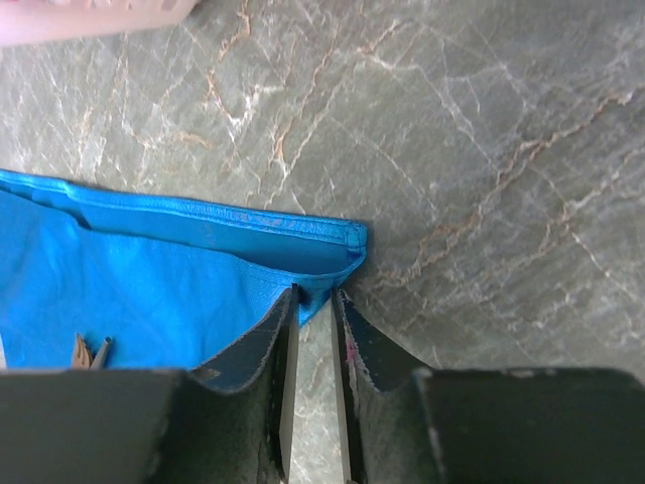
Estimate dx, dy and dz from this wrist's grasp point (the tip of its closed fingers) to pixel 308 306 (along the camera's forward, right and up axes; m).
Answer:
(0.009, -0.003, -0.004)

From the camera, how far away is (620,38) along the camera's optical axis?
90 millimetres

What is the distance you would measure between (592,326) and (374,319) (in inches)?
2.64

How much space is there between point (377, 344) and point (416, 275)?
0.151 ft

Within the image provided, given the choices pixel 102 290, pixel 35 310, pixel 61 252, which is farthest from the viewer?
pixel 35 310

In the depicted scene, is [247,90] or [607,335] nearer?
[607,335]

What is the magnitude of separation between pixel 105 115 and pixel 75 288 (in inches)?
5.58

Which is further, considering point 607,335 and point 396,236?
point 396,236

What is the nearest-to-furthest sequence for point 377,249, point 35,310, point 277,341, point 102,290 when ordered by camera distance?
point 277,341 → point 377,249 → point 102,290 → point 35,310

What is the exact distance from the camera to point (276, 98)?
0.495 ft

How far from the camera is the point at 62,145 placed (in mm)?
265

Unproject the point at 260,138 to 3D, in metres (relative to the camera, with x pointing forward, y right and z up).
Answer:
(0.160, -0.024, 0.042)

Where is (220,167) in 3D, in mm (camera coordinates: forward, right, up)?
(178, -45, 34)

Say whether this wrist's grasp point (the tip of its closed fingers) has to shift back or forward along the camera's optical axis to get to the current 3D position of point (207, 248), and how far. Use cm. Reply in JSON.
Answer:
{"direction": "forward", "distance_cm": 4.5}

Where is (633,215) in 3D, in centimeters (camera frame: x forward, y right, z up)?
(9.5, 7.6, 0.7)

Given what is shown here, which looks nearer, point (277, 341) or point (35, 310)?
point (277, 341)

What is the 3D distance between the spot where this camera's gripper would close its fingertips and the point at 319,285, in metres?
0.005

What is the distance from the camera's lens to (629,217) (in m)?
0.095

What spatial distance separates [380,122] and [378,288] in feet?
0.188

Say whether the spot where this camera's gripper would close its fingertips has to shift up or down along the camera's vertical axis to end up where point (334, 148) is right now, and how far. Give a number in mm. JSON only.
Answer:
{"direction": "up", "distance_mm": 54}

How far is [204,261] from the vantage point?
0.196 m

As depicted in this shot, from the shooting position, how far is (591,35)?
0.093 meters

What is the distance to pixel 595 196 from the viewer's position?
9.8cm

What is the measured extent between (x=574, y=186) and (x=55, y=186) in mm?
307

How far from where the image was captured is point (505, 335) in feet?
0.388

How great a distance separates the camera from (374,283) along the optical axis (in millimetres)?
142

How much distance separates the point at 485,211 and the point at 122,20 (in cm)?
13.5
